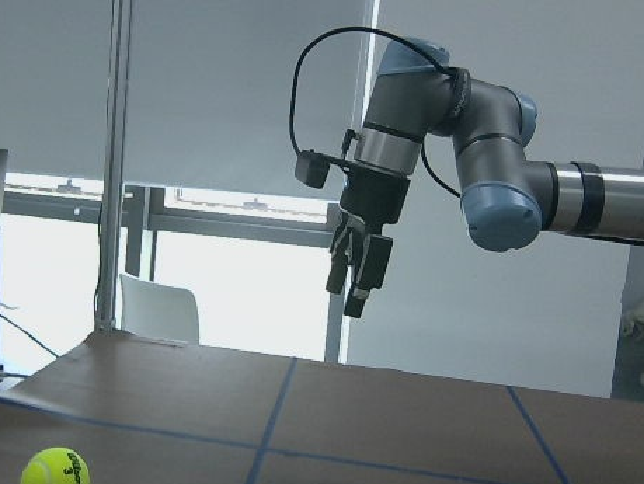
The depth of point (x=212, y=30) exceeds that of point (x=446, y=428) by 4.5 feet.
Seen from the camera, point (x=563, y=75) lies at a depth of 7.5 feet.
The z-distance from the camera to point (x=634, y=42) is 7.4 feet.
By my estimate, point (x=434, y=275) is 7.8 feet from the camera.
Along the camera's viewing axis, point (x=423, y=286) is 7.8 feet out.
The distance from the camera to point (x=605, y=62) comes out to 7.4 feet.
